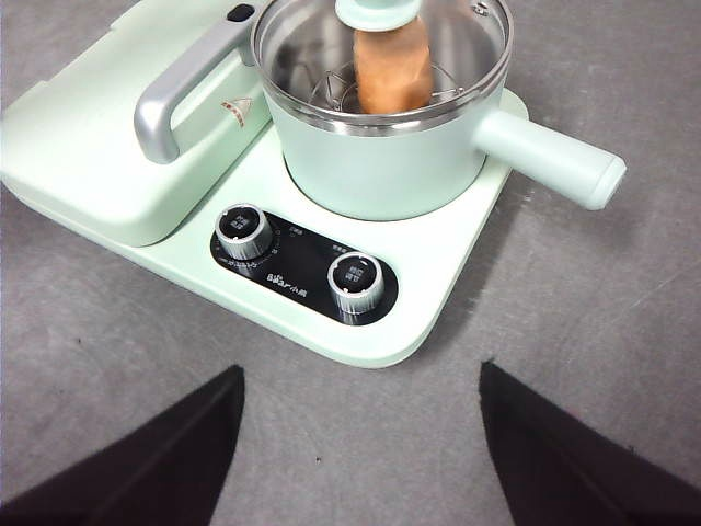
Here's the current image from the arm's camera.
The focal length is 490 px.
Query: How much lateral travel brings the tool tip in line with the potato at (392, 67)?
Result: Right: 2.0 centimeters
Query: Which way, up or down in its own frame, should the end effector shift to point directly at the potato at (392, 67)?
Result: Up
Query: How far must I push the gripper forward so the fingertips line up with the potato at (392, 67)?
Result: 21.4 centimeters
